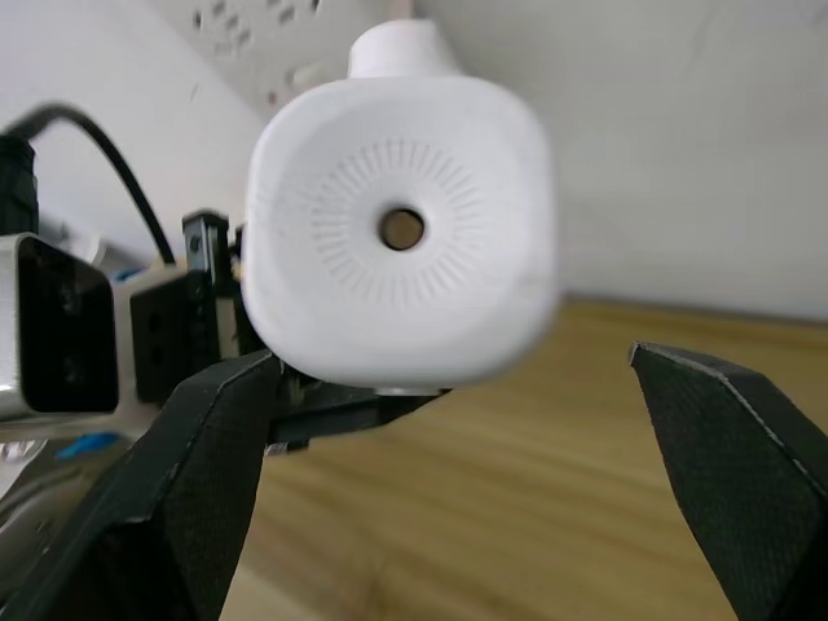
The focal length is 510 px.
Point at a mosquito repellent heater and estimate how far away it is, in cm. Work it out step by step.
Position in the image: (401, 242)
Edges: (247, 206), (554, 206)
Apparent size = 554 − 247 = 307 px
Actual size ≈ 5.0 cm
Depth = focal length × actual size / apparent size = 510 × 5.0 / 307 = 8.3 cm
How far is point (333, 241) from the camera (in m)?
0.085
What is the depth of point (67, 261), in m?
0.123
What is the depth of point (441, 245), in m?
0.086
